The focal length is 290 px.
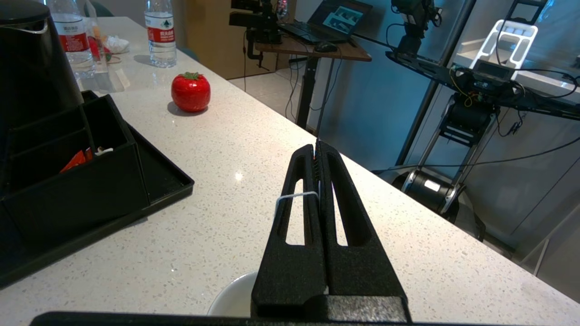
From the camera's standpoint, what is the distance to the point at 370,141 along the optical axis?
1.720 metres

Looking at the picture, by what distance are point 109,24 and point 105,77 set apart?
1.639ft

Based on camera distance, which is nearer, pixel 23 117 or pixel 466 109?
pixel 23 117

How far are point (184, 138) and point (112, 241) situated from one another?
0.748ft

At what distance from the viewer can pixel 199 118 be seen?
1.898ft

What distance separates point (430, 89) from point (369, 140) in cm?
44.5

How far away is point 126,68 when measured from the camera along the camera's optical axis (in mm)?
725

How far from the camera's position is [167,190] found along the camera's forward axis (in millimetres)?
402

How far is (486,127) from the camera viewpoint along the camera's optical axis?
104.6cm

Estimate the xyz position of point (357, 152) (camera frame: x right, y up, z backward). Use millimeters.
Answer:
(409, 57, -1820)

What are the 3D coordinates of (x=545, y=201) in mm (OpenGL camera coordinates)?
(1055, -165, -1204)

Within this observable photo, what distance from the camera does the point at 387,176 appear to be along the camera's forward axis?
1.452m

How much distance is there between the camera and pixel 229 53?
2820mm

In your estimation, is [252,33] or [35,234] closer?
[35,234]

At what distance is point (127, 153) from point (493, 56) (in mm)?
1230

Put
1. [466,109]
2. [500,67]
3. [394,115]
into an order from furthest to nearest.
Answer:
[394,115] > [466,109] > [500,67]

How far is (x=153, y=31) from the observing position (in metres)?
0.726

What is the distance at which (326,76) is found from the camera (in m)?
1.811

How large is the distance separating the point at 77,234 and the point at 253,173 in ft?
0.772

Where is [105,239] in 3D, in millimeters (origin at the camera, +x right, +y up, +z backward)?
(-214, -90, -335)

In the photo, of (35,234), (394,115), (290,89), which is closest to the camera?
(35,234)

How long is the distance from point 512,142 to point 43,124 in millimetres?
1524

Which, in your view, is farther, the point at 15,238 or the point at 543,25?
the point at 543,25
